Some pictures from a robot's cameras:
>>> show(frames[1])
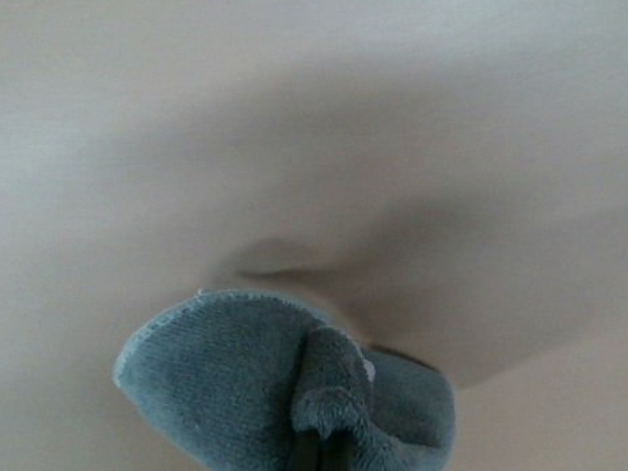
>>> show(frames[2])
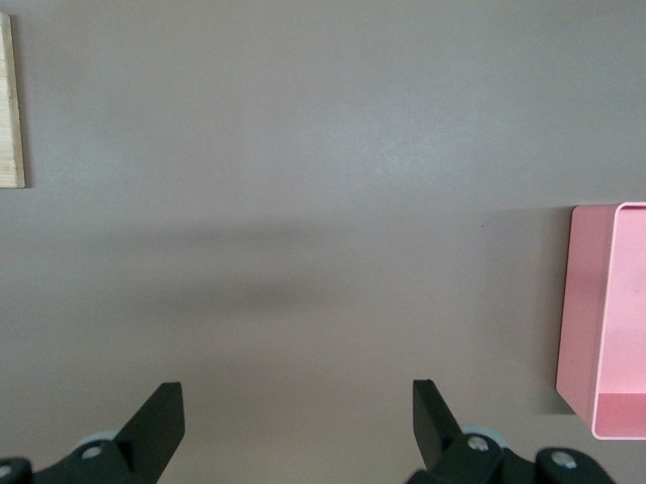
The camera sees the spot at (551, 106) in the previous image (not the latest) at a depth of 24.2 centimetres.
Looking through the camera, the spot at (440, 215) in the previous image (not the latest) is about 26.8 centimetres away.
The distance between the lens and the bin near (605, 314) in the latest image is 49.9 centimetres.
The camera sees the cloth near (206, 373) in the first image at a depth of 18.1 centimetres.
